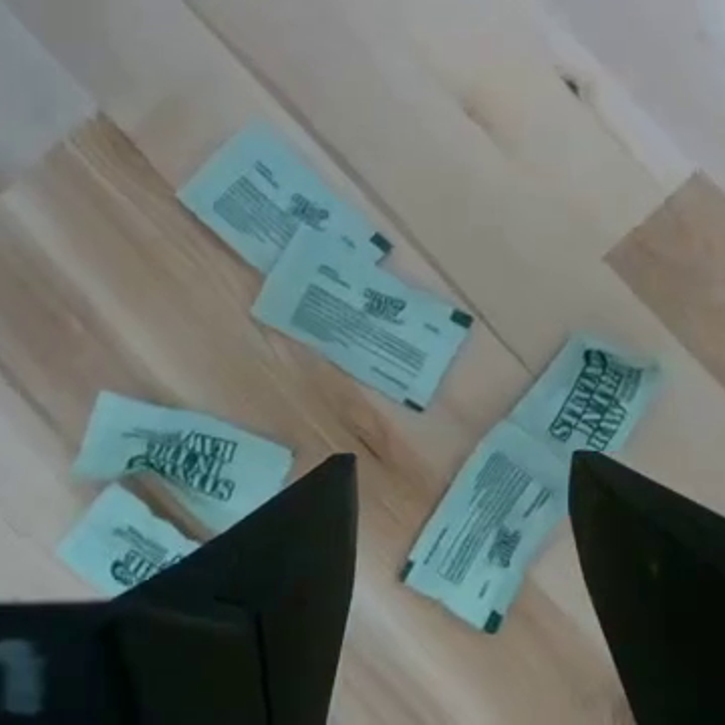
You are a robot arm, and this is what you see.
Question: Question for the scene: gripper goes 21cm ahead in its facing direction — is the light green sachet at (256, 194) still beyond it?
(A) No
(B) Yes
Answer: A

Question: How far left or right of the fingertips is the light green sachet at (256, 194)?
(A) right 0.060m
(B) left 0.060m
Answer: B

